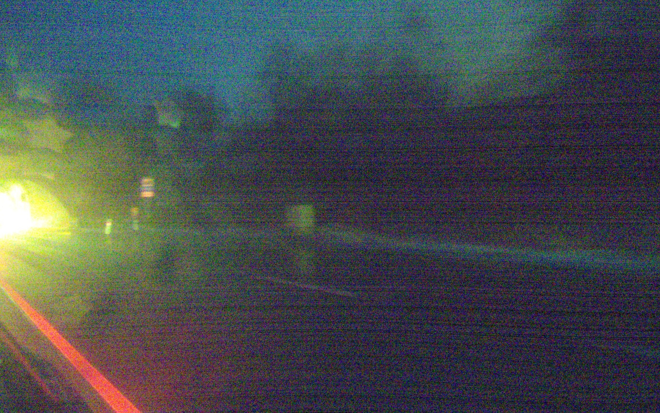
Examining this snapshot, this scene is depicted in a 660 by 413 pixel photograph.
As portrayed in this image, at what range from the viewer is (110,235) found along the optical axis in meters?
22.6

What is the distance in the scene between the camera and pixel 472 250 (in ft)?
37.0

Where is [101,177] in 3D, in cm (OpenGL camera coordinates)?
(-2004, 247, -3076)

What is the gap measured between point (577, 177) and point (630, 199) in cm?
195

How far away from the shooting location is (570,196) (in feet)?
38.3

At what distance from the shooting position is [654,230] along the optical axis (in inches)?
364

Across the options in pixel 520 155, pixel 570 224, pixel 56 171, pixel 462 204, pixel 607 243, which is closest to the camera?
pixel 607 243

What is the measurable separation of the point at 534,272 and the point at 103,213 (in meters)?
30.9

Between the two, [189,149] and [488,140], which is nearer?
[488,140]

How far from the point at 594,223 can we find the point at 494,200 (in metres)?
3.32

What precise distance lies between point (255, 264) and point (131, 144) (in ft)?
59.1

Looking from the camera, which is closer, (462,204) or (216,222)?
(462,204)

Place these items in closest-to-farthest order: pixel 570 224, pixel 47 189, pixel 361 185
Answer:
pixel 570 224
pixel 361 185
pixel 47 189

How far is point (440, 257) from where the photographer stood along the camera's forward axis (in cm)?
1027

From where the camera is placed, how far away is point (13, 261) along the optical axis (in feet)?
35.2

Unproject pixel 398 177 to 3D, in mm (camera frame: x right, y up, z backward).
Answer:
(3527, 1327, -16502)

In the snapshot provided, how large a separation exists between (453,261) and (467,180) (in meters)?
6.54

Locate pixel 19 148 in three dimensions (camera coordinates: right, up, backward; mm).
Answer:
(-33014, 5993, -37050)

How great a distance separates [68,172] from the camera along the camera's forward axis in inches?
1439

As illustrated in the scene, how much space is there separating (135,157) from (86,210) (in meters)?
6.62

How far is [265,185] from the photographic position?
2295cm

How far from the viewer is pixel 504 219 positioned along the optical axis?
40.2 feet
